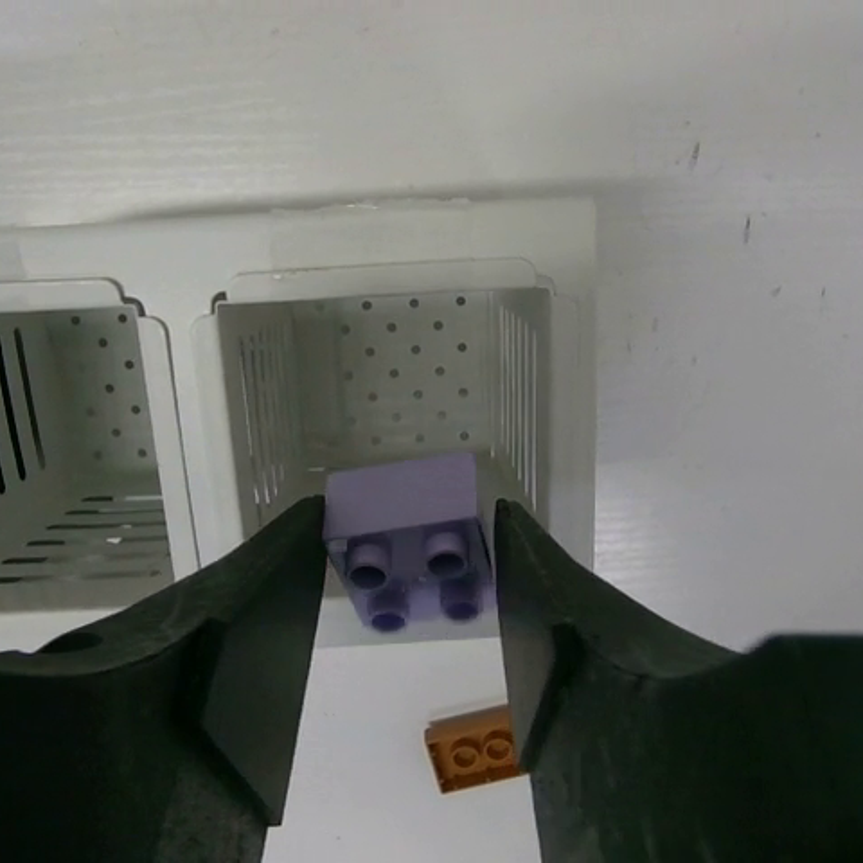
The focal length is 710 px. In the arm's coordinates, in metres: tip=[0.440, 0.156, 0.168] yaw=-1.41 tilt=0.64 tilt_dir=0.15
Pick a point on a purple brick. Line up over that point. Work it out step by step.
Purple brick: at (405, 540)
Where the gripper would land: (407, 516)
Error right in the image ≈ 0.001 m
Error up in the image ≈ -0.002 m
Image right, in the arm's axes = (cos(yaw), sin(yaw)) = (cos(-1.41), sin(-1.41)) = (0.160, -0.987)
Image up, in the arm's axes = (-sin(yaw), cos(yaw)) = (0.987, 0.160)
Move = error right × image right + error up × image up = 0.001 × (0.160, -0.987) + (-0.002) × (0.987, 0.160) = (-0.002, -0.001) m
New position = tip + move = (0.440, 0.156) + (-0.002, -0.001) = (0.438, 0.155) m
Length of the move = √((-0.002)² + (-0.001)²) = 0.002 m
Lined up before moving (within 0.02 m)? 0.002 < 0.02, so yes
